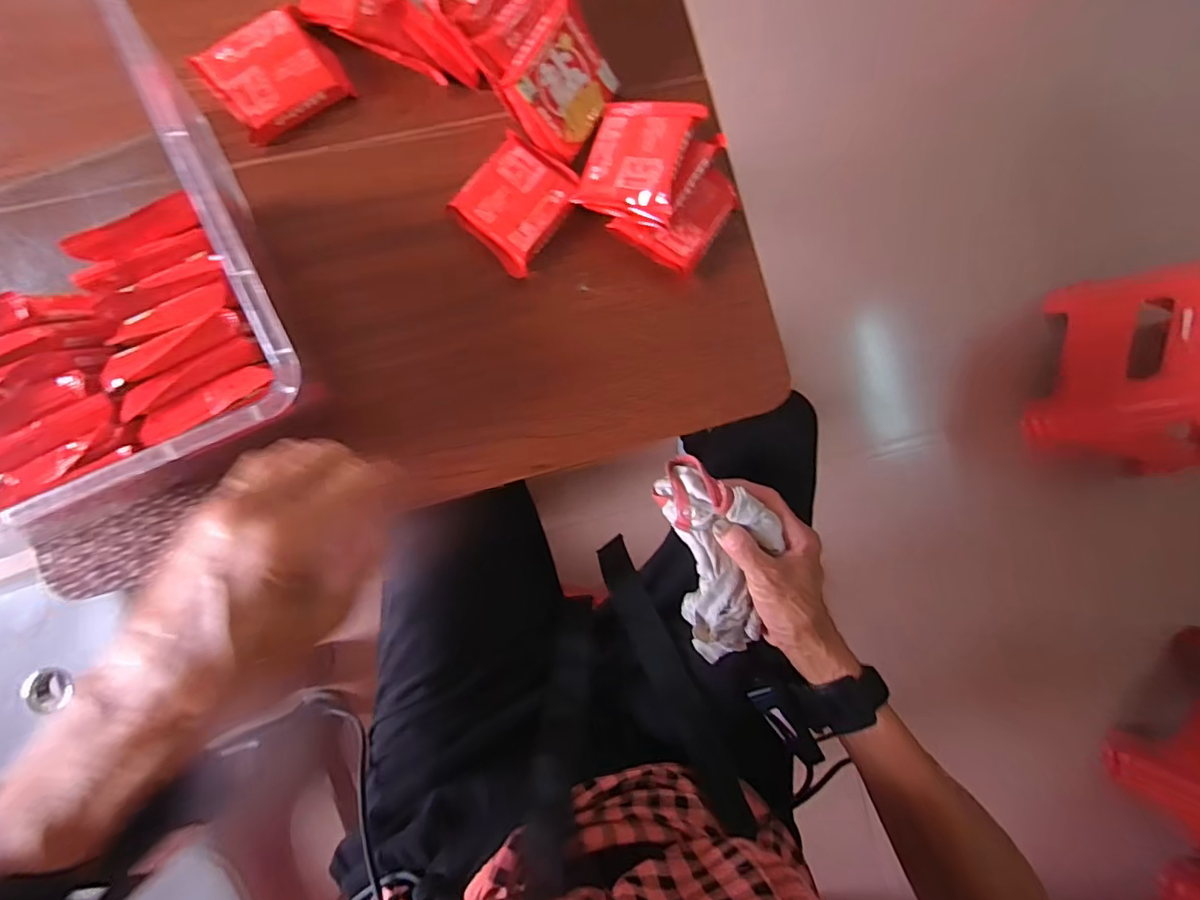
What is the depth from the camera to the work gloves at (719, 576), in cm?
44.6
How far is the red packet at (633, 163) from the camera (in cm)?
42.0
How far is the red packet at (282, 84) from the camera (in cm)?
41.3
